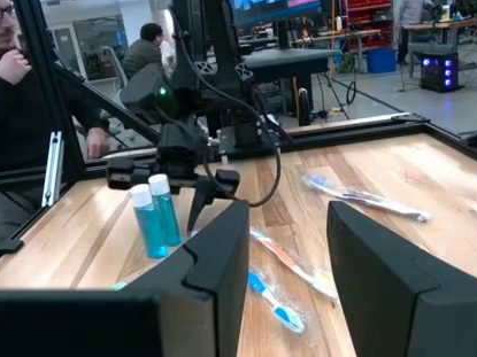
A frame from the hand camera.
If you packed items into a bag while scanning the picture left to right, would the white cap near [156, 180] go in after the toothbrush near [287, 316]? no
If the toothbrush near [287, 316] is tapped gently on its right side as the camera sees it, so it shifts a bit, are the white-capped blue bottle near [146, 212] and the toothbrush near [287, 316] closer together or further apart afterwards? closer together
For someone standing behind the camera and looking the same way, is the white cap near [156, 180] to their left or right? left
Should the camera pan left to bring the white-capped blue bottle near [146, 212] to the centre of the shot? yes
